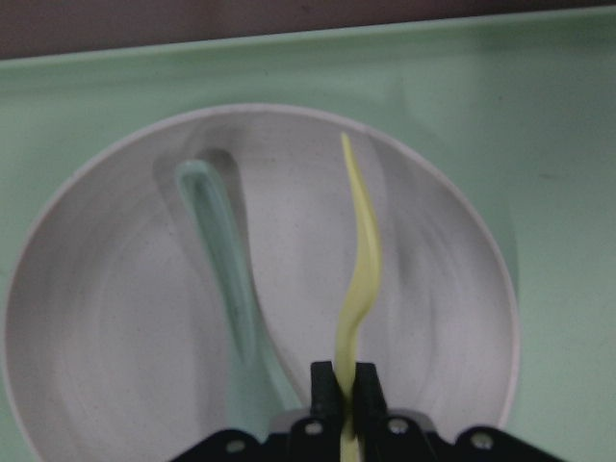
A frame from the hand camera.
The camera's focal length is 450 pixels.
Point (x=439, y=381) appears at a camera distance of 20.1 centimeters.
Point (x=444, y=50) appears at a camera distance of 17.6 centimeters.
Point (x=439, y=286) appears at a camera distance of 19.2 centimeters.
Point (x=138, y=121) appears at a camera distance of 17.8 centimeters.
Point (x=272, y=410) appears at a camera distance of 20.1 centimeters.
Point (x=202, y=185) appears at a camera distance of 17.3 centimeters.
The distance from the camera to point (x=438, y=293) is 19.3 centimeters.
